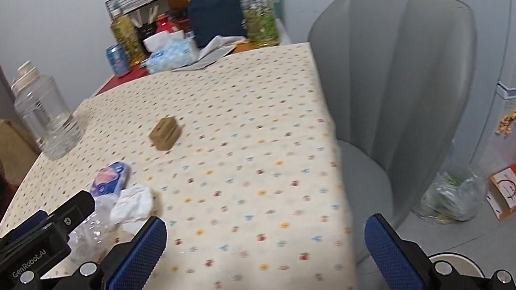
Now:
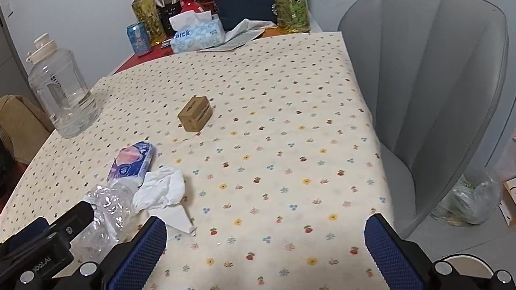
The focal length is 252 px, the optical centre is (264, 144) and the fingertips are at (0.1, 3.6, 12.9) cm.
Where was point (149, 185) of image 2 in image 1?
[122, 201]
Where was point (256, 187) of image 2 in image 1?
[217, 200]
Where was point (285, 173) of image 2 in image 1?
[243, 186]
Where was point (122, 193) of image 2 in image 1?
[100, 209]
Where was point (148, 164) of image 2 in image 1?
[123, 182]
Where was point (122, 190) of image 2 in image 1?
[100, 207]
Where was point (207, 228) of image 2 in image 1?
[172, 238]
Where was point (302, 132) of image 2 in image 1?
[261, 145]
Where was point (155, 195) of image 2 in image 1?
[127, 211]
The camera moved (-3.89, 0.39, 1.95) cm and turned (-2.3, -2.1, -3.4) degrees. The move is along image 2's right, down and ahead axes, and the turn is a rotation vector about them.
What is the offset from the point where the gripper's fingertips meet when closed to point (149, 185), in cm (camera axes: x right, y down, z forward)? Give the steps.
Match in image 1: (122, 201)
Lens distortion: too large to triangulate
Estimated depth ≈ 26.3 cm
Right of the camera ≈ -13.1 cm
Down from the camera ≈ 4.6 cm
From the fingertips = (right, down, depth) − fingertips = (-13.1, 4.6, 26.3) − (0.1, 3.6, 12.9) = (-13.2, 1.0, 13.4) cm
Between the fingers? no
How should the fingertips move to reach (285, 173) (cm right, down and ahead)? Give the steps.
Match in image 1: (243, 186)
Lens distortion: small
Corrected for the turn = (243, 186) rotated by (2.3, 2.1, 3.4) degrees = (250, 175)
Shift in x = 250 − 285 = -35 px
Pixels from centre = 250 − 264 = -14 px
Depth = (focal length × move right − pixels from centre × move ahead) / shift = (252 × (-3.89) − (-14) × 1.95) / (-35) = (-980.28 − (-27.3)) / (-35) = -952.98 / (-35) = 27.2 cm
Right of the camera = (x − centre x) × depth / focal length = (285 − 264) × 27.2 / 252 = 2.3 cm
Down from the camera = (y − centre y) × depth / focal length = (173 − 144) × 27.2 / 252 = 3.1 cm
From the fingertips = (right, down, depth) − fingertips = (2.3, 3.1, 27.2) − (0.1, 3.6, 12.9) = (2.2, -0.5, 14.3) cm
Between the fingers? no
